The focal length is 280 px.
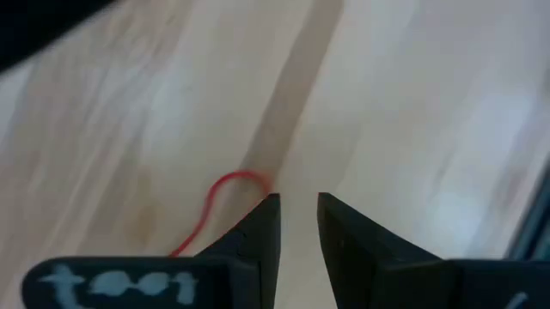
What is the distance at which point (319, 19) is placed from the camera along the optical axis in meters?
0.120

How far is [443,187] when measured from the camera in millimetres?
135

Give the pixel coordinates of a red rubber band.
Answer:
(215, 206)

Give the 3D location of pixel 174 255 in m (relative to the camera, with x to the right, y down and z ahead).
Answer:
(-0.044, 0.042, 0.120)

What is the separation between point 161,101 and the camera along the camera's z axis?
4.51 inches

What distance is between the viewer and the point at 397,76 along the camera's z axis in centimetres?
12.7

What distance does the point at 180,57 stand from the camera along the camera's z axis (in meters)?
0.114

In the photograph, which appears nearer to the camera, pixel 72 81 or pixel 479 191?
pixel 72 81

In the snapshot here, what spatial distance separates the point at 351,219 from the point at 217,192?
6.1 cm

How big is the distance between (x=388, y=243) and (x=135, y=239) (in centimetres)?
10.2

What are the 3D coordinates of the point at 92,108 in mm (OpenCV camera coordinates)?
(-74, -20, 111)

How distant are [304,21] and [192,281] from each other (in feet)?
0.377

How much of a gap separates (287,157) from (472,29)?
0.351 feet

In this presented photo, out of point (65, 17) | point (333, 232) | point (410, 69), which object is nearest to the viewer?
point (333, 232)

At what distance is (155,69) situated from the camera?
0.372ft

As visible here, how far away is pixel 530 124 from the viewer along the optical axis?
139 millimetres

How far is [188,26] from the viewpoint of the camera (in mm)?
114
